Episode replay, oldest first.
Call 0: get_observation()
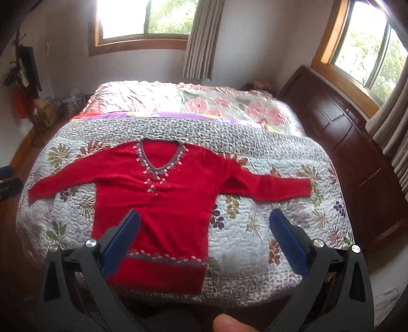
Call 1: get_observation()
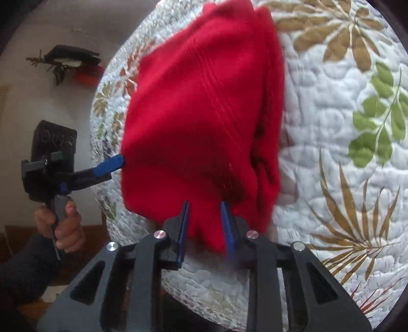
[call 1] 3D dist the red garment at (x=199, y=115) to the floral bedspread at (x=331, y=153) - 103 mm.
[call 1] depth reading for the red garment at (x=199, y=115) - 106 mm.
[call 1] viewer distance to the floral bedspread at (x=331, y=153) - 87 mm.
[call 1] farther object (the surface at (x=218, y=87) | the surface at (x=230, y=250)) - The surface at (x=218, y=87).
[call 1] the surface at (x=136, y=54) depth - 301 mm.
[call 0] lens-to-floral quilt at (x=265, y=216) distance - 540 mm.
